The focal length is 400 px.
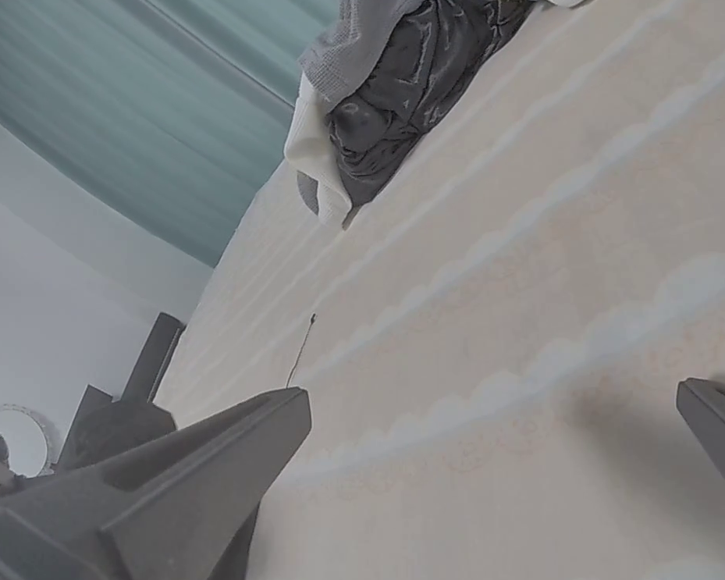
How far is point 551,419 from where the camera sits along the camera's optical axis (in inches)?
4.90

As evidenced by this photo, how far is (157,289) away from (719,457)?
10.135 ft

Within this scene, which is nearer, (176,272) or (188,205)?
(188,205)

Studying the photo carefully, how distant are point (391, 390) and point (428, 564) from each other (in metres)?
0.09

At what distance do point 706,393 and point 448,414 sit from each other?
0.11 m

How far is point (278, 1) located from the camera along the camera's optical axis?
4.682ft

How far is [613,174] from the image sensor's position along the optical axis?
137 mm

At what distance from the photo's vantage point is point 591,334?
0.400 feet

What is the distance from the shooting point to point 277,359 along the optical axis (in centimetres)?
41.6

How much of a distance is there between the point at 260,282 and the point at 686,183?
63.7cm

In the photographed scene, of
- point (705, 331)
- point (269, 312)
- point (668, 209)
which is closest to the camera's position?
point (705, 331)

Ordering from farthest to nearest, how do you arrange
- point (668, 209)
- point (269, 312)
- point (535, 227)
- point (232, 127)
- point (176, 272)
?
point (176, 272) → point (232, 127) → point (269, 312) → point (535, 227) → point (668, 209)

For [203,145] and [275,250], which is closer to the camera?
[275,250]

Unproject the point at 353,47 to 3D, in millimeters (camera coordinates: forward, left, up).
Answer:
(323, 17, 211)

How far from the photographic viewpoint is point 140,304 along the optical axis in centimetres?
272.3

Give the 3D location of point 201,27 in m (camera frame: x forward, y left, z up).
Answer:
(1.582, 0.791, 1.099)

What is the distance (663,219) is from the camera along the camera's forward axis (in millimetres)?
109

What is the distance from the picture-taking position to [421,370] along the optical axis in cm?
20.3

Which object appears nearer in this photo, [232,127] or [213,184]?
[232,127]

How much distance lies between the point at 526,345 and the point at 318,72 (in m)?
0.30

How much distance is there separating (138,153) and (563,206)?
8.683 feet

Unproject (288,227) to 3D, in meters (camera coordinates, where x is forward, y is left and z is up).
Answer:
(0.702, 0.128, 0.102)

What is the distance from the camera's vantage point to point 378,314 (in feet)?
0.89
